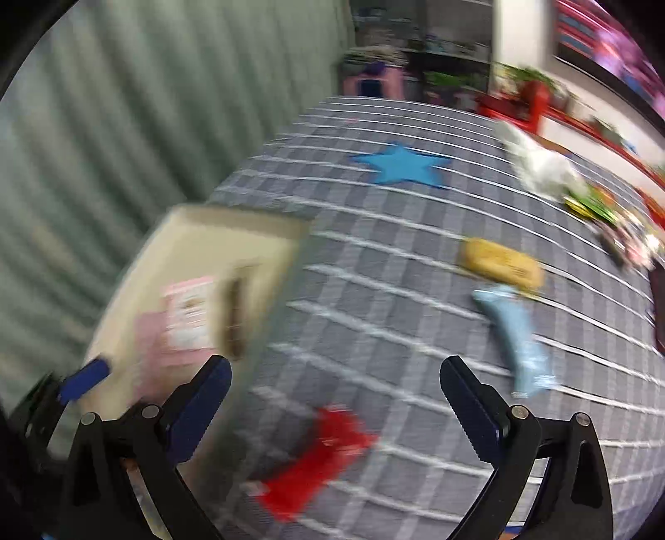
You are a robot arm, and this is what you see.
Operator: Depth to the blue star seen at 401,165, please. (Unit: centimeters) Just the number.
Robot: 28.0
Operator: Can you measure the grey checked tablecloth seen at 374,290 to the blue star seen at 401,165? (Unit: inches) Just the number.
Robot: 6.9
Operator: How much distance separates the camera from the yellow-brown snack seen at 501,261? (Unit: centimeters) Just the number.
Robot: 17.4
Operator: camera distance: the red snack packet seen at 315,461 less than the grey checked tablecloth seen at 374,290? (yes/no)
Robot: yes
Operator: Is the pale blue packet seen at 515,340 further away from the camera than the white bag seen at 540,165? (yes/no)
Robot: no
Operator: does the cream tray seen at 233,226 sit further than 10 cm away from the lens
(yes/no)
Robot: yes
